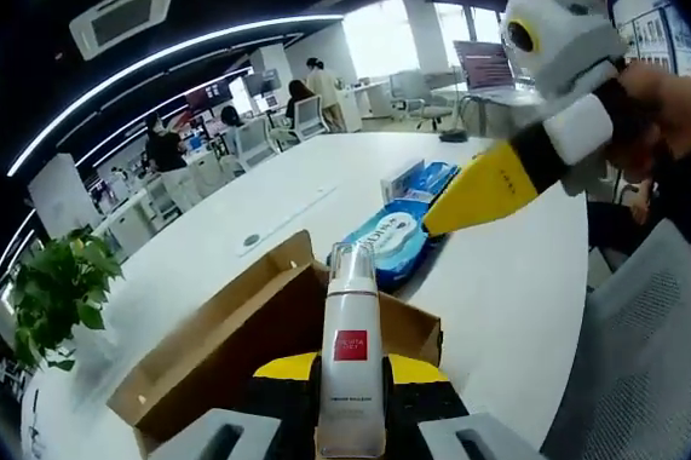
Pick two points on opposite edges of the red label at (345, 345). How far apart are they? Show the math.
Real span: about 1.3 cm
Edge pixels: (334, 345), (366, 345)
Span in pixels = 366 - 334 = 32 px
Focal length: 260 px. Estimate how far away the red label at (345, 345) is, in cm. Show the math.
Depth = focal length * real span / span in pixels = 260 * 1.3 / 32 = 10.6 cm
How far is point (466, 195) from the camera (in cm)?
9.8
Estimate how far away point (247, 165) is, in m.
2.408
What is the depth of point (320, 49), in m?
4.406
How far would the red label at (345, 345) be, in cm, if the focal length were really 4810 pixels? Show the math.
Depth = focal length * real span / span in pixels = 4810 * 1.3 / 32 = 195.4 cm
